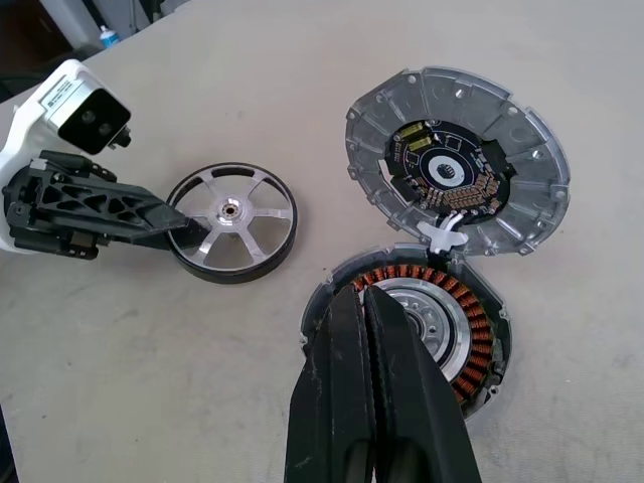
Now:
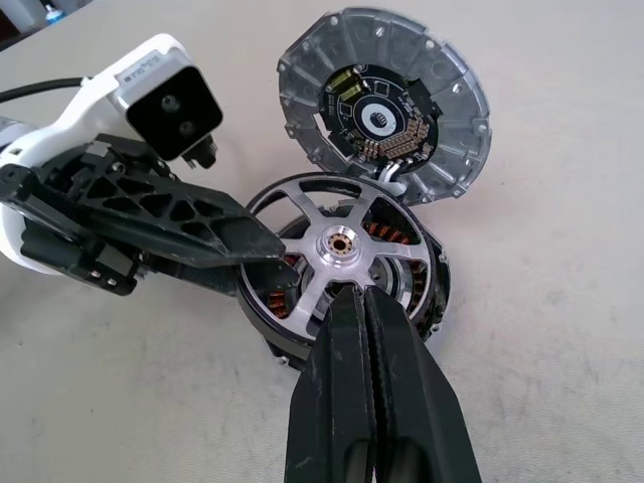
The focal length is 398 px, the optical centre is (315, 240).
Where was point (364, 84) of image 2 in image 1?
[435, 137]
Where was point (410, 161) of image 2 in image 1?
[474, 213]
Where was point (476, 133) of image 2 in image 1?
[553, 198]
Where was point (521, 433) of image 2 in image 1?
out of view
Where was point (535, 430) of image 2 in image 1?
out of view
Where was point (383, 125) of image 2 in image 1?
[451, 176]
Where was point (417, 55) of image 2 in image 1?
[496, 118]
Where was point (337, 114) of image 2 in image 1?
[403, 161]
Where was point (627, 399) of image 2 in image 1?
out of view
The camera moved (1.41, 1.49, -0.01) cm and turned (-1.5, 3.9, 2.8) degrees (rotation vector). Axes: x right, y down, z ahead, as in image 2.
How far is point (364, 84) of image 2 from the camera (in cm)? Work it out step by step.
Match in image 1: (435, 137)
Lens distortion: small
With the camera's turn undone = (435, 137) rotated by (1.5, -3.9, -2.8) degrees = (401, 123)
Disparity in y = 123 - 84 = 39 px
Pixels from centre = 123 - 240 = -117 px
Depth = (focal length * move down - pixels from centre * move ahead) / disparity = (398 * 1.49 - (-117) * (-0.01)) / 39 = (593.02 - 1.17) / 39 = 591.85 / 39 = 15.2 cm
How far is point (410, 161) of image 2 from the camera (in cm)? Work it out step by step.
Match in image 1: (474, 213)
Lens distortion: small
With the camera's turn undone = (474, 213) rotated by (1.5, -3.9, -2.8) degrees = (442, 196)
Disparity in y = 196 - 161 = 35 px
Pixels from centre = 196 - 240 = -44 px
Depth = (focal length * move down - pixels from centre * move ahead) / disparity = (398 * 1.49 - (-44) * (-0.01)) / 35 = (593.02 - 0.44) / 35 = 592.58 / 35 = 16.9 cm
